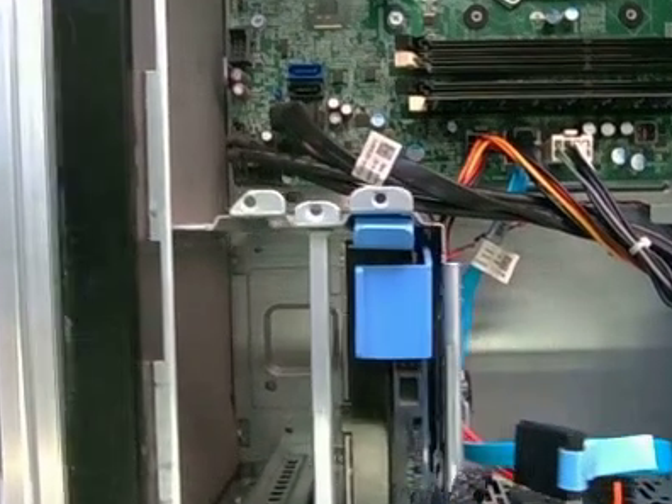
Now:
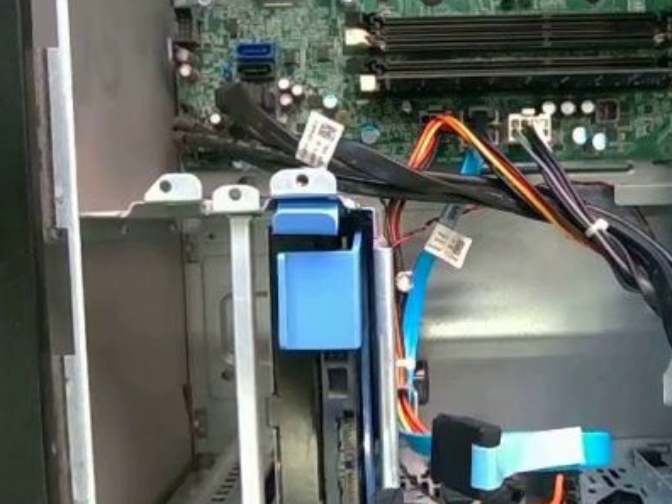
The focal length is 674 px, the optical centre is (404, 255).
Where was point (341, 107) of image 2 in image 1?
[388, 126]
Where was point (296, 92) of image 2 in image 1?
[345, 111]
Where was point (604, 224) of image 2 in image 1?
[648, 242]
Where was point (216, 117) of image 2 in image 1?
[267, 134]
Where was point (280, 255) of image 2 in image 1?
[358, 268]
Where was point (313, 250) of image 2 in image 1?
[388, 264]
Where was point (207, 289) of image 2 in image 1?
[253, 301]
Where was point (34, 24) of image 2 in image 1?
[135, 48]
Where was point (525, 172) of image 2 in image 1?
[570, 190]
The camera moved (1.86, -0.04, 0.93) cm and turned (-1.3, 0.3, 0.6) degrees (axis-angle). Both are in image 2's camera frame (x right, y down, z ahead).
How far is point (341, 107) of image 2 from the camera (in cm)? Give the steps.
Same point in image 1: (388, 126)
Lens distortion: small
Corrected for the turn = (388, 126) rotated by (1.3, -0.3, -0.6) degrees = (383, 110)
Disparity in x = 383 - 341 = 42 px
Pixels from centre = 383 - 404 = -21 px
Depth = (focal length * move right - pixels from centre * move ahead) / disparity = (674 * 1.86 - (-21) * 0.93) / 42 = (1253.64 - (-19.53)) / 42 = 1273.17 / 42 = 30.3 cm
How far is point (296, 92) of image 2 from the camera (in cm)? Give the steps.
Same point in image 1: (345, 111)
Lens distortion: small
Corrected for the turn = (345, 111) rotated by (1.3, -0.3, -0.6) degrees = (340, 96)
Disparity in x = 340 - 296 = 44 px
Pixels from centre = 340 - 404 = -64 px
Depth = (focal length * move right - pixels from centre * move ahead) / disparity = (674 * 1.86 - (-64) * 0.93) / 44 = (1253.64 - (-59.52)) / 44 = 1313.16 / 44 = 29.8 cm
